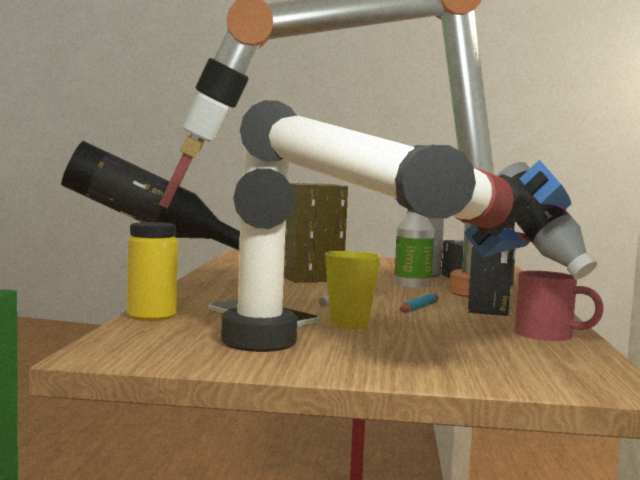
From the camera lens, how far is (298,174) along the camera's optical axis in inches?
174.23

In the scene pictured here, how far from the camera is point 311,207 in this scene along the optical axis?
1.275 metres

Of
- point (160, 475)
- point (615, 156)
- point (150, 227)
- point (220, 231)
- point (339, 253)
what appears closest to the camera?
point (150, 227)

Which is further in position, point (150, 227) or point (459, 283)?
point (459, 283)

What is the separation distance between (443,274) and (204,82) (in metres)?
0.585

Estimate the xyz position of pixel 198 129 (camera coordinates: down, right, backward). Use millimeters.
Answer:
(-160, -176, -1102)

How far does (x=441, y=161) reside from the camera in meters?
0.666

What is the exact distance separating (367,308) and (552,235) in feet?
0.815

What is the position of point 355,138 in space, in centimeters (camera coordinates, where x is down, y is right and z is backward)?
(-9.9, 3.5, -74.3)

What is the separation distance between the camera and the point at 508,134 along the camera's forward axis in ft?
13.528

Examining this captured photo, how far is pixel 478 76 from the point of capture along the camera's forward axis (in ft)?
3.887

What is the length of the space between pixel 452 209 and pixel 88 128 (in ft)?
14.377

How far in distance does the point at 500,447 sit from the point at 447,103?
1.948 m

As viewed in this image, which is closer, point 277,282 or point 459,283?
point 277,282

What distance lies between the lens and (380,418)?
717 mm

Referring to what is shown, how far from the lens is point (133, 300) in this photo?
3.126ft

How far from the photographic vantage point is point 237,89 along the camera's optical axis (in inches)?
44.44
